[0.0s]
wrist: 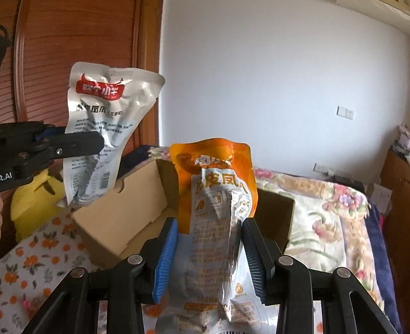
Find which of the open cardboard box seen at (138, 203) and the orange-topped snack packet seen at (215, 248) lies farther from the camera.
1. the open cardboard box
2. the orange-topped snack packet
1.
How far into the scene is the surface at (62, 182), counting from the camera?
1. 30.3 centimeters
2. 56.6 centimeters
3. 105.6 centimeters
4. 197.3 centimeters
2.
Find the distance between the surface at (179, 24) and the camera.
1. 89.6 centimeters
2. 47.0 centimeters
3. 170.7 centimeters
3.
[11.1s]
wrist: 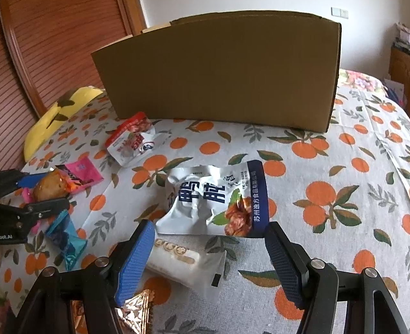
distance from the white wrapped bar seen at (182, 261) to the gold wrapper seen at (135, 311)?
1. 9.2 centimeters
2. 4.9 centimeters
2.
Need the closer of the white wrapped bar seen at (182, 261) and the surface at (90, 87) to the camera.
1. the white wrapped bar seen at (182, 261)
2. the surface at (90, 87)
1.
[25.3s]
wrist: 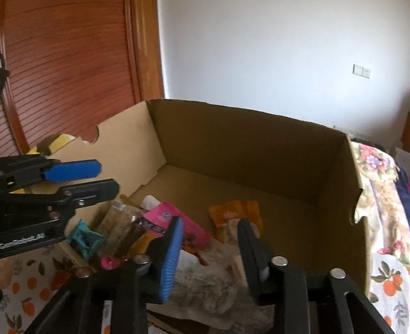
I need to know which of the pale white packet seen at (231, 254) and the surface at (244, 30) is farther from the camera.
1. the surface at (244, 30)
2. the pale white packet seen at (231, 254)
1.
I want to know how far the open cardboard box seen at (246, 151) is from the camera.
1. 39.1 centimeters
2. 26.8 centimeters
2.
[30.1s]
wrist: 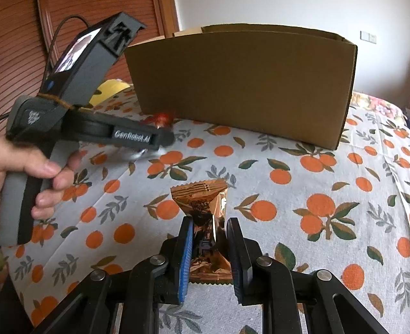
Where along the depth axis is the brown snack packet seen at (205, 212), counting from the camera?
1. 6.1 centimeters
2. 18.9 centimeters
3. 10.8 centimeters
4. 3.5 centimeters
3.
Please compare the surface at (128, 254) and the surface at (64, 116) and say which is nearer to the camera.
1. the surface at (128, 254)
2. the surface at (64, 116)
2.
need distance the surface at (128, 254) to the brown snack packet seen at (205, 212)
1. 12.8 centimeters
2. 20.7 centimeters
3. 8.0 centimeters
3.
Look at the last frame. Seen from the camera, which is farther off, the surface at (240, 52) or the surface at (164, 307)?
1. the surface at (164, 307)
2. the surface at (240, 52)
2.
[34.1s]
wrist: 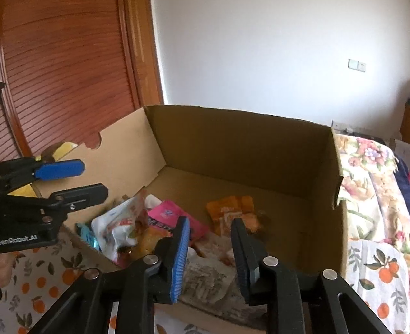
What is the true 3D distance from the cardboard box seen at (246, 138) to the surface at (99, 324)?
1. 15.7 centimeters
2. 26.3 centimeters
2.
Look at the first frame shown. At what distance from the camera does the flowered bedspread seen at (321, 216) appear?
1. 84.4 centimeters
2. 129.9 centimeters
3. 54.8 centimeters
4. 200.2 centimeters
1.
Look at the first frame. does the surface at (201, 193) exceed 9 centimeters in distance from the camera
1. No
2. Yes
2.
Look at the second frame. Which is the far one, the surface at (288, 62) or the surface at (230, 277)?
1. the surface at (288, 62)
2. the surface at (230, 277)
1.
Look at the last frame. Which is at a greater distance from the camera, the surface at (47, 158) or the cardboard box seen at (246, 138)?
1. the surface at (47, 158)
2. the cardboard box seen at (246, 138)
1.
